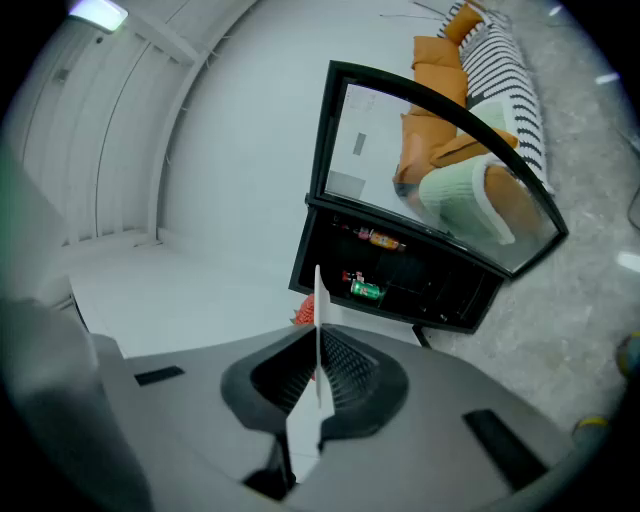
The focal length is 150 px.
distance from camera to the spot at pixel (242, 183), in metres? about 1.029 metres
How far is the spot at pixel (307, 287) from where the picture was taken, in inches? about 23.4 inches
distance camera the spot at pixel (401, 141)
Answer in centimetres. about 30.0 centimetres
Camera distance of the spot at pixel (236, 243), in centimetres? about 116.1 centimetres
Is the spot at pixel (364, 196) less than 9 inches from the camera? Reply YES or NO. NO
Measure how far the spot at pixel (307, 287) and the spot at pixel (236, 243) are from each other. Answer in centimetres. about 88.9 centimetres
